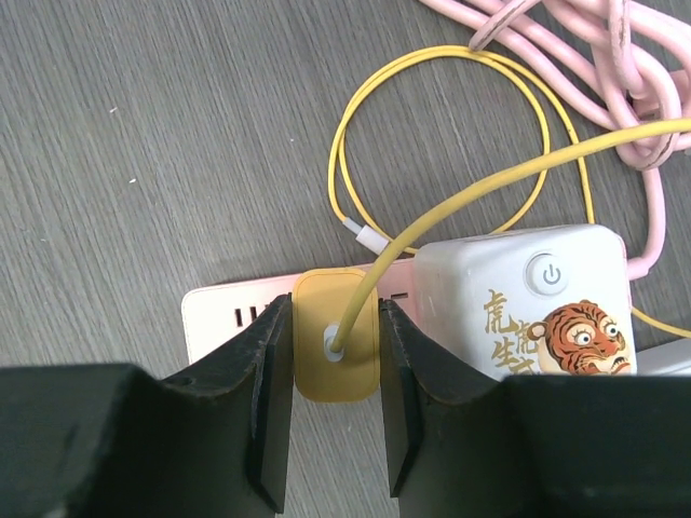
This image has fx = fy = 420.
I'm trying to tell which is farther from the camera, the point at (654, 175) or the point at (262, 316). Reply in plain English.
From the camera's viewpoint, the farther of the point at (654, 175) and the point at (262, 316) is the point at (654, 175).
What's the range from the camera to the point at (383, 50) (meters)? Reply in plain English.
The distance from the camera to the point at (383, 50) is 0.209 metres.
Give me the range from the camera to the point at (147, 173). (in meters) Reply in plain English.
Judging by eye, the point at (147, 173) is 0.200 metres from the camera.
